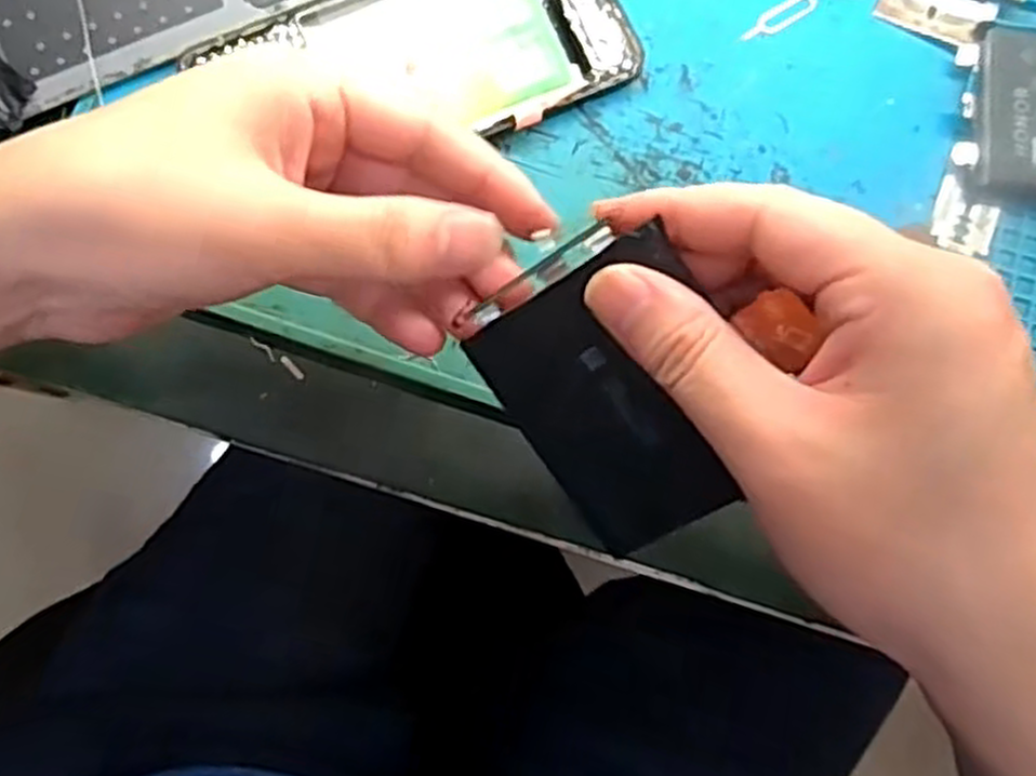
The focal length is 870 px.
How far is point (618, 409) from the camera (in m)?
0.231
